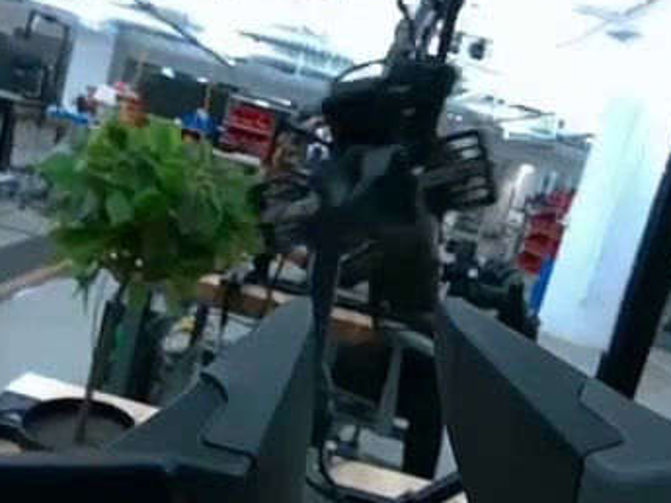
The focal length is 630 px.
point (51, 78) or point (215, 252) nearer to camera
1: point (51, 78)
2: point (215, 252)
2
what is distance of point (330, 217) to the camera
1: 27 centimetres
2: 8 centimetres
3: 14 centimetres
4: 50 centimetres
4
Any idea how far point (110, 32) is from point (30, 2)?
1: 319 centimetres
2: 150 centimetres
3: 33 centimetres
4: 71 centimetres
4
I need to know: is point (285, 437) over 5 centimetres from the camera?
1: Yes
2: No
1
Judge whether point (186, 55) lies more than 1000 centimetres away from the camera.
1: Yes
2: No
2
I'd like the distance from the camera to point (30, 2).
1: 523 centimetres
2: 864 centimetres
1
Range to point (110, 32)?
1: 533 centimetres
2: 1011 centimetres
1
